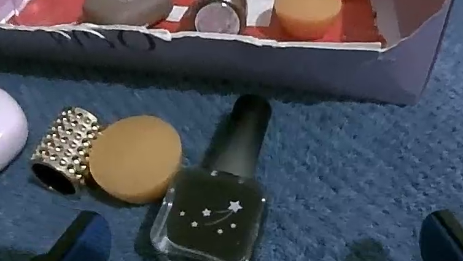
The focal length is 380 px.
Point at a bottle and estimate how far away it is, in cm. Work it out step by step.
Pixel: (220, 202)
Edges: (175, 173), (263, 194)
Apparent size = √((263 - 175)² + (194 - 173)²) = 90 px
Real size ≈ 3.1 cm
Depth = focal length × real size / apparent size = 380 × 3.1 / 90 = 13.1 cm
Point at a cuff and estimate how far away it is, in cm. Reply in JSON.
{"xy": [67, 150], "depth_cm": 13.1}
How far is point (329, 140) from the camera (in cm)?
16.3
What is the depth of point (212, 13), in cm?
19.3
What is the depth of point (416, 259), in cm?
12.3
